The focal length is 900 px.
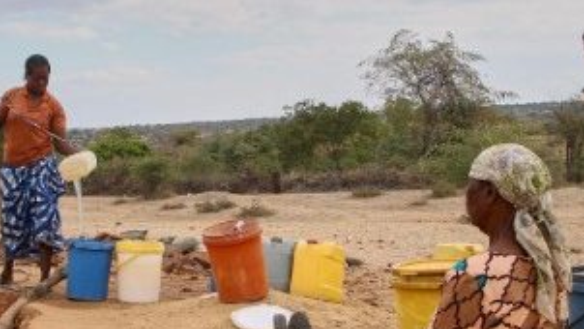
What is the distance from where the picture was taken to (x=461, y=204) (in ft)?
49.8

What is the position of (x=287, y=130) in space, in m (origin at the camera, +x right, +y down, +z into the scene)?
(-0.14, -0.76, 20.85)

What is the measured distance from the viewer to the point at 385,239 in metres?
10.6

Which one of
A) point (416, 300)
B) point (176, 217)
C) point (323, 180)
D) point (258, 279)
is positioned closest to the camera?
point (416, 300)

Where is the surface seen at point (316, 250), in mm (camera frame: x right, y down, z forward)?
(163, 621, 6590)

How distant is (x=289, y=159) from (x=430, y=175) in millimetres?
3753

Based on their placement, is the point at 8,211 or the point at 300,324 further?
the point at 8,211

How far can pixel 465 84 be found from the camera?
877 inches

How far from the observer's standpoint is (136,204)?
1771cm

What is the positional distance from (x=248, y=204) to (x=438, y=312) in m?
12.4

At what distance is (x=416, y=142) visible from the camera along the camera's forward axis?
21261 mm

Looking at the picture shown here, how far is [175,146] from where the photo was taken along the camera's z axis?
28.8 m

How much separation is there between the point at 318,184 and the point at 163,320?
1319 cm

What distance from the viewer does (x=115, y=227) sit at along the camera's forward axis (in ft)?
42.7

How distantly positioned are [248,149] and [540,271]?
57.8 feet

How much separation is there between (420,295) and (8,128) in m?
3.50

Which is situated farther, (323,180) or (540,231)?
(323,180)

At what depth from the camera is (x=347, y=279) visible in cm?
763

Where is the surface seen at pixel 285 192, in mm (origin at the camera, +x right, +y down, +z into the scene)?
(-163, 577, 18609)

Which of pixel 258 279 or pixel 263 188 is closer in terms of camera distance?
pixel 258 279

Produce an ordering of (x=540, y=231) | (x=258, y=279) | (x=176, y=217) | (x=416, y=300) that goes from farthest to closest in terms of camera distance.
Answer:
(x=176, y=217)
(x=258, y=279)
(x=416, y=300)
(x=540, y=231)

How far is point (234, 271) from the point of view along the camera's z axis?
5.93 meters

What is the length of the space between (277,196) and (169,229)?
212 inches
